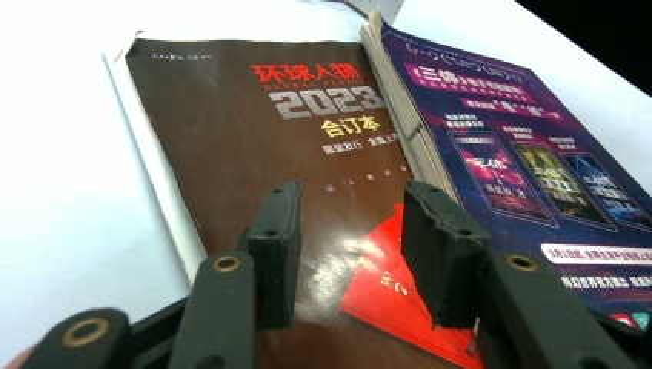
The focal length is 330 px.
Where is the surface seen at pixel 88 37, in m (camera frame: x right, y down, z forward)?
(-0.132, -0.082, 0.184)

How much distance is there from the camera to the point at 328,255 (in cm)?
13.7

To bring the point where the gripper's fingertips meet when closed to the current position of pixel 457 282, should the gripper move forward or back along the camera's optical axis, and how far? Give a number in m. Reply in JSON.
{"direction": "back", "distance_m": 0.039}

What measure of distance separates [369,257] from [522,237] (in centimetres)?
7.5

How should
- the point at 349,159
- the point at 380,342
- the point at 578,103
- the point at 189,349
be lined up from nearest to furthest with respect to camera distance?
1. the point at 189,349
2. the point at 380,342
3. the point at 349,159
4. the point at 578,103

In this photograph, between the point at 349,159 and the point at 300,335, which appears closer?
the point at 300,335

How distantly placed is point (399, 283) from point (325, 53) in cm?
17.6

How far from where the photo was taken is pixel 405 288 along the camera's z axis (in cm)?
13.8

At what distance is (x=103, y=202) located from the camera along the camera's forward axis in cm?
12.6

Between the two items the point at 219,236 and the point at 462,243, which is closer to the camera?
the point at 462,243

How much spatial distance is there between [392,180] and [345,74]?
9.5cm

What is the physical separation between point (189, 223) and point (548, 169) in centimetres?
20.5

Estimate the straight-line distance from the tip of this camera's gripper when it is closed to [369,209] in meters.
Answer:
0.048

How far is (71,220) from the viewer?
118mm

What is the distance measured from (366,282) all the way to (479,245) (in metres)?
0.070

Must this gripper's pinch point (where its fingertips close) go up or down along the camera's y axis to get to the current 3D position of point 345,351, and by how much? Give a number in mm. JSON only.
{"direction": "down", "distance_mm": 50}

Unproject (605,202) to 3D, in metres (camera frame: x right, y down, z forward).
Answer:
(0.169, 0.010, 0.199)

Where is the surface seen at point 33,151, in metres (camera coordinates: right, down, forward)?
(-0.115, -0.013, 0.131)

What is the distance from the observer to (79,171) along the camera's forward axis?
0.430 ft

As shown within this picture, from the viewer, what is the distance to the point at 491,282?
0.066m

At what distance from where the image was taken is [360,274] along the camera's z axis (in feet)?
0.447

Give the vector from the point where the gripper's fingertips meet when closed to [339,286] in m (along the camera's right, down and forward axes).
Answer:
(-0.004, 0.032, 0.017)

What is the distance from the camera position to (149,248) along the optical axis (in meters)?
0.119

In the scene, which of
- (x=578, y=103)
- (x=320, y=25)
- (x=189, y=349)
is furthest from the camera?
(x=578, y=103)

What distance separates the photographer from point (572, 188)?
199mm

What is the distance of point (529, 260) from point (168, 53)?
0.654 feet
